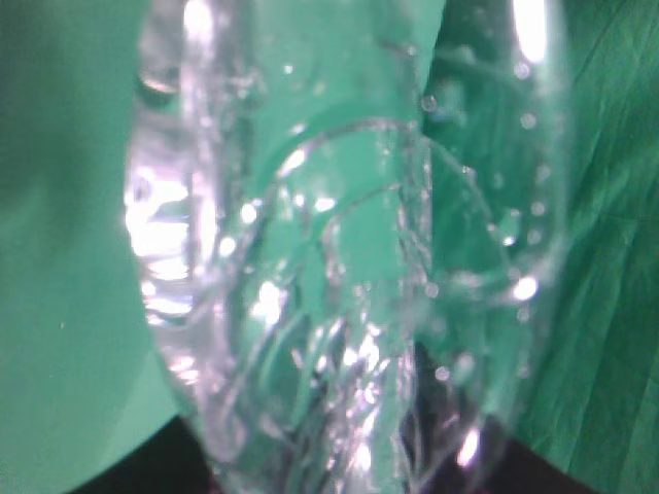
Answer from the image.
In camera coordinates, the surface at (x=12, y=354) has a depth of 15.3 centimetres.
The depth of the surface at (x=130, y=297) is 19.0 centimetres.
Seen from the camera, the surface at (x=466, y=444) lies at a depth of 7.6 centimetres.
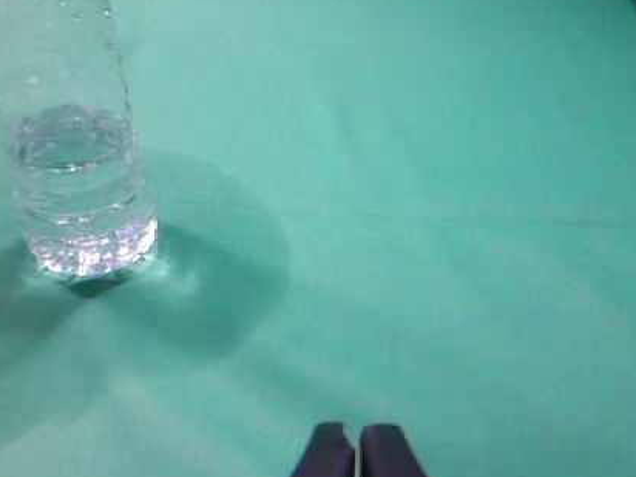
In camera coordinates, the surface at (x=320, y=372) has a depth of 29.6 centimetres.
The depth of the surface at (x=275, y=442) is 27.1 centimetres.
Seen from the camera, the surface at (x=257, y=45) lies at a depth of 53.9 centimetres.
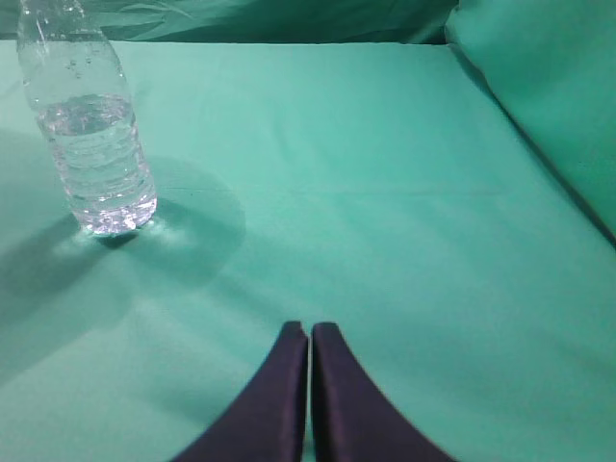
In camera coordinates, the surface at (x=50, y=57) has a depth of 24.6 centimetres.
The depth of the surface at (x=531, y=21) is 41.8 centimetres.
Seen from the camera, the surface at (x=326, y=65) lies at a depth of 57.7 centimetres.
